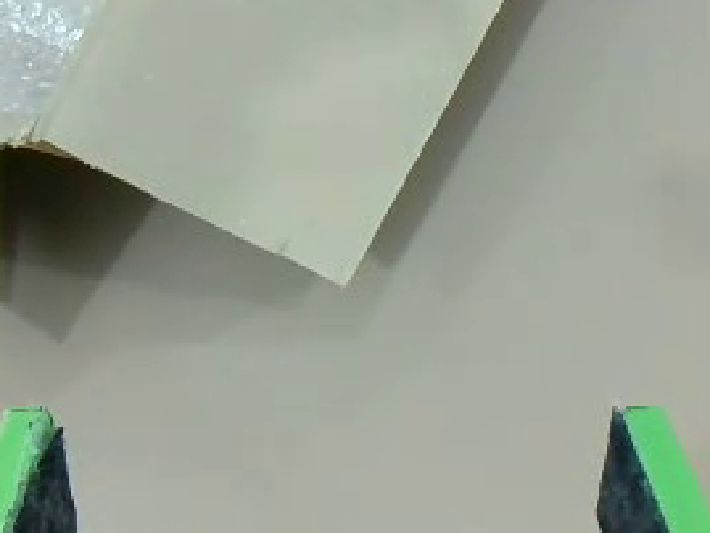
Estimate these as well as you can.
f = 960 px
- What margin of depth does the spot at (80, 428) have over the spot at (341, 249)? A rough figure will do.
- Roughly 6 cm.
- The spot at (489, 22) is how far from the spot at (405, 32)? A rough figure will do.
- Roughly 3 cm.
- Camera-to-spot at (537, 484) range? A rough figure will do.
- Roughly 38 cm.
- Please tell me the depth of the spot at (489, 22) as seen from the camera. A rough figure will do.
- Roughly 35 cm.
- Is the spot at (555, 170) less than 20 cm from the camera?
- No.
